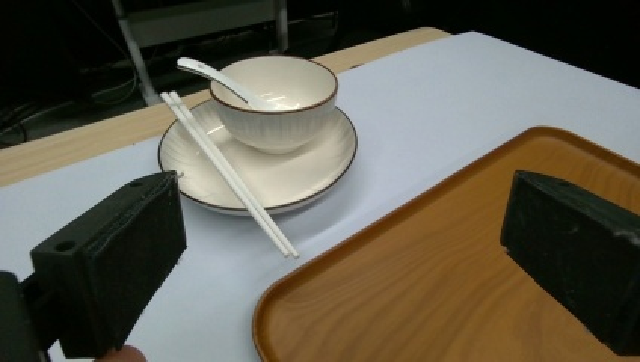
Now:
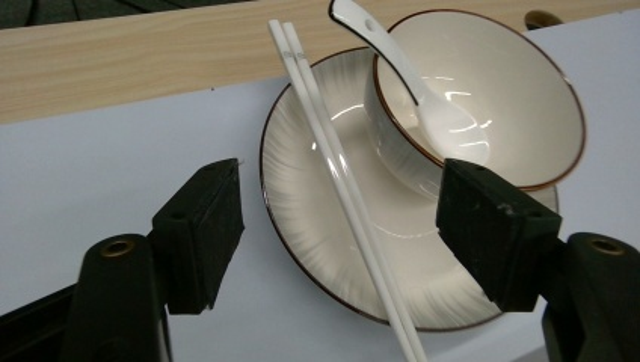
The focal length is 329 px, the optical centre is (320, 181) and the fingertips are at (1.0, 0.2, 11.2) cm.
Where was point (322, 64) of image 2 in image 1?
[197, 107]
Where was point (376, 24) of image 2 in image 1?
[206, 66]
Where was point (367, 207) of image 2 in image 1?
[238, 173]
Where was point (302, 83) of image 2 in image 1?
[182, 115]
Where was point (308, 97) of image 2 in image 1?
[187, 120]
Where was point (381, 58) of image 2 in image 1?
[212, 80]
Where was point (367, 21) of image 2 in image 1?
[199, 65]
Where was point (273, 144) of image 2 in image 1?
[169, 150]
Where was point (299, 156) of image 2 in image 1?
[191, 158]
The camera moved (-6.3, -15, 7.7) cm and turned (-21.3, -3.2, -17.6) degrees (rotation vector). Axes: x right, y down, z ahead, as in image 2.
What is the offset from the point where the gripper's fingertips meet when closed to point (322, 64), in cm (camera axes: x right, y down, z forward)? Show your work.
Same point in image 1: (197, 107)
Lens distortion: small
With the camera's turn undone = (197, 107) rotated by (21.3, 3.2, 17.6) degrees = (249, -76)
Parallax in y = -76 − 64 = -140 px
Pixels from centre = -76 − 181 = -257 px
Depth = (focal length × move down − pixels from centre × move ahead) / parallax = (329 × (-15) − (-257) × 7.7) / (-140) = (-4935 − (-1978.9)) / (-140) = -2956.1 / (-140) = 21.1 cm
Right of the camera = (x − centre x) × depth / focal length = (322 − 320) × 21.1 / 329 = 0.1 cm
Down from the camera = (y − centre y) × depth / focal length = (64 − 181) × 21.1 / 329 = -7.5 cm
Offset = (right, down, depth) − fingertips = (0.1, -7.5, 21.1) − (1.0, 0.2, 11.2) = (-0.9, -7.7, 9.9) cm
Would closing now pinch that exact spot? no
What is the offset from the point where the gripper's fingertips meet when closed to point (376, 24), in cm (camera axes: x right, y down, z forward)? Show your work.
Same point in image 1: (206, 66)
Lens distortion: small
With the camera's turn undone = (206, 66) rotated by (21.3, 3.2, 17.6) degrees = (271, -133)
Parallax in y = -133 − 24 = -157 px
Pixels from centre = -133 − 181 = -314 px
Depth = (focal length × move down − pixels from centre × move ahead) / parallax = (329 × (-15) − (-314) × 7.7) / (-157) = (-4935 − (-2417.8)) / (-157) = -2517.2 / (-157) = 16.0 cm
Right of the camera = (x − centre x) × depth / focal length = (376 − 320) × 16.0 / 329 = 2.7 cm
Down from the camera = (y − centre y) × depth / focal length = (24 − 181) × 16.0 / 329 = -7.6 cm
Offset = (right, down, depth) − fingertips = (2.7, -7.6, 16.0) − (1.0, 0.2, 11.2) = (1.7, -7.8, 4.8) cm
Would closing now pinch that exact spot? no
